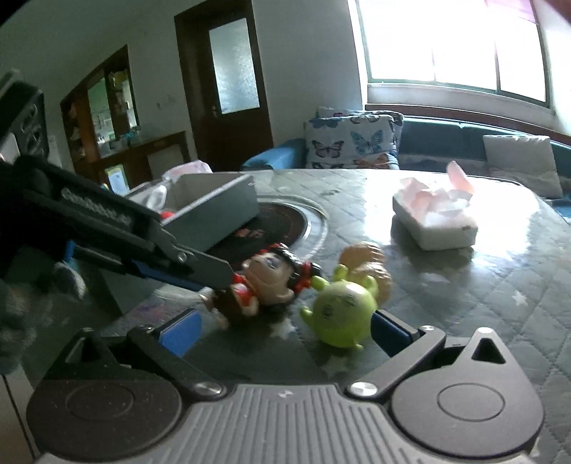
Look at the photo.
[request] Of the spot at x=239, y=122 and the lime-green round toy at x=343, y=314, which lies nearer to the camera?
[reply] The lime-green round toy at x=343, y=314.
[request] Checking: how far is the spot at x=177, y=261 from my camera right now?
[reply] About 5 inches.
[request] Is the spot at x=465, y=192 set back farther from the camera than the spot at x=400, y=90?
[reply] No.
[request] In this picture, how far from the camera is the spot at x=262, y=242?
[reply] About 14 inches.
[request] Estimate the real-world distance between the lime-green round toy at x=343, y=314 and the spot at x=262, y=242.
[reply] About 8 inches.
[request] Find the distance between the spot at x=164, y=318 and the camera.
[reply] About 10 inches.
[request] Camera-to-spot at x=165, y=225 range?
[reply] About 11 inches.
